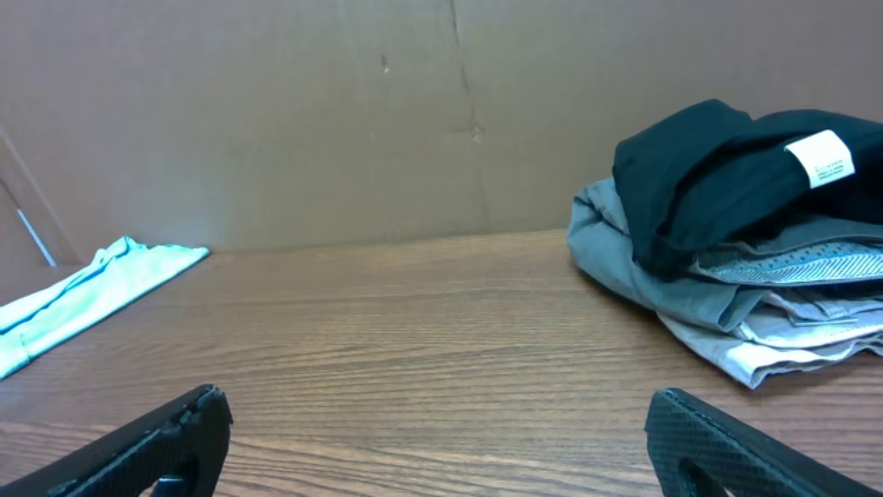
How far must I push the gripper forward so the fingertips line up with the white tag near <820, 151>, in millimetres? 214
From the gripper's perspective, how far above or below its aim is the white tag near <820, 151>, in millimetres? up 9
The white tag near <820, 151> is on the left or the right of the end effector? right
